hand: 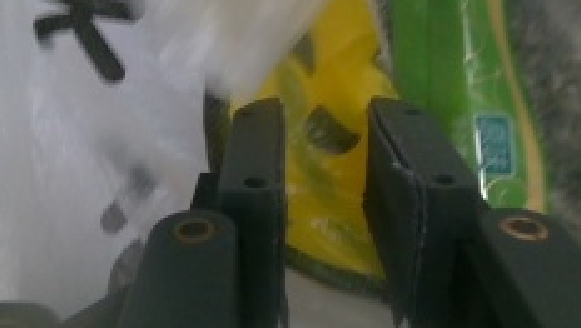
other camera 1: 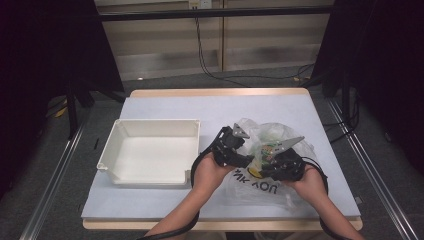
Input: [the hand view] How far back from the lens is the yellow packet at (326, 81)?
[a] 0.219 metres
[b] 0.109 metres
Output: b
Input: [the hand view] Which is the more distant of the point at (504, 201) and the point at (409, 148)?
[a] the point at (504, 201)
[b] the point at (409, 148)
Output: a
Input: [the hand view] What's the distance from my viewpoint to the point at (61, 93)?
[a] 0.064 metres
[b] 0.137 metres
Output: b
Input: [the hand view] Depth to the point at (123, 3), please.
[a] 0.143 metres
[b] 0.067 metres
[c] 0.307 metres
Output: a
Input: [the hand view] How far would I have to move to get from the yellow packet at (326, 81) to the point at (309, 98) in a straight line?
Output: 0.005 metres
